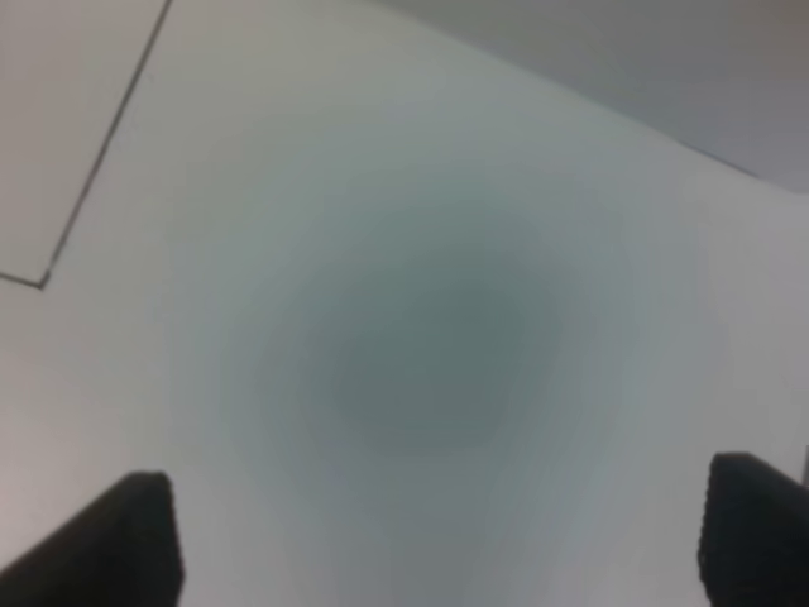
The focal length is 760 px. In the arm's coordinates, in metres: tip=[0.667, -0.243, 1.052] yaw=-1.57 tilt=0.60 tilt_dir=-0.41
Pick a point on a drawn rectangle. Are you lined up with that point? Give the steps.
Drawn rectangle: pixel (46, 282)
Where the gripper would land, going straight down: (260, 451)
Gap right in the picture ~ -0.109 m
Gap up in the picture ~ 0.085 m
Picture right, in the arm's axes = (cos(yaw), sin(yaw)) = (cos(-1.57), sin(-1.57)) = (0.001, -1.000)
Picture up, in the arm's axes = (-sin(yaw), cos(yaw)) = (1.000, 0.001)
Move = gap right * picture right + gap up * picture up = -0.109 * (0.001, -1.000) + 0.085 * (1.000, 0.001) = (0.085, 0.109) m
Goal = tip + move = (0.667, -0.243) + (0.085, 0.109) = (0.752, -0.134) m
Length of the move = sqrt(0.085**2 + 0.109**2) = 0.138 m
Lined up (within 0.02 m)? 0.138 >= 0.02, so no
